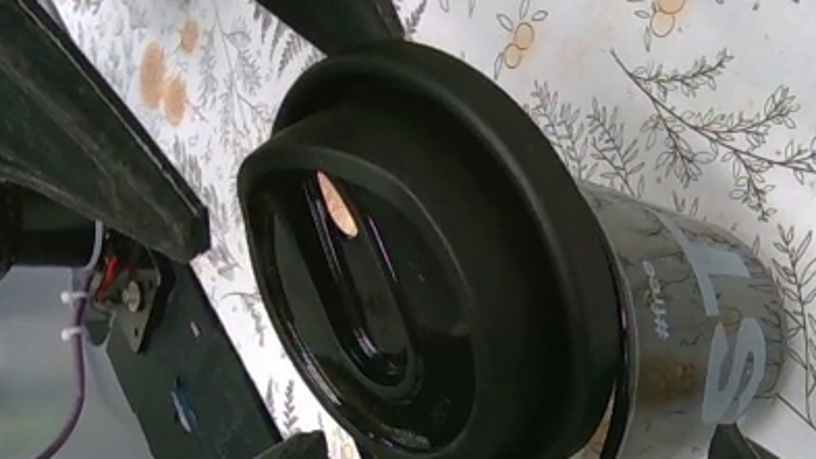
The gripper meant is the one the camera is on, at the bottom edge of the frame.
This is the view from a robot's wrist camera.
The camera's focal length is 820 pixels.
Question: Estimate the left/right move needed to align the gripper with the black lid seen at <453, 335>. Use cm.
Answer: Roughly 1.1 centimetres left.

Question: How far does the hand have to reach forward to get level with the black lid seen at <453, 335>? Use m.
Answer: 0.006 metres.

